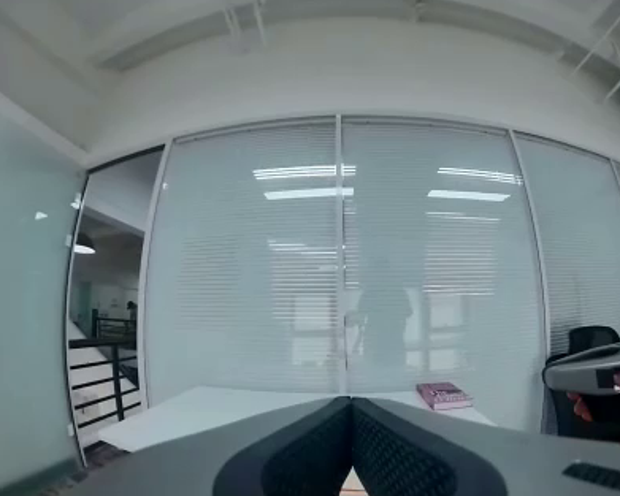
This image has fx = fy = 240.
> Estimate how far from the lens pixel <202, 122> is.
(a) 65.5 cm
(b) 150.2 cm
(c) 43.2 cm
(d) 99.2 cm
b
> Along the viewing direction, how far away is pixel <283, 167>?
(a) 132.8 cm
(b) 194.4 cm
a
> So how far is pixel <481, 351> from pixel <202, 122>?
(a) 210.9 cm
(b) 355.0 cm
a
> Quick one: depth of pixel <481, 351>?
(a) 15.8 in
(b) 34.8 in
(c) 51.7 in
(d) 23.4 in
b
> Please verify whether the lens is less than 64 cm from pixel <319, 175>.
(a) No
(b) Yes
a
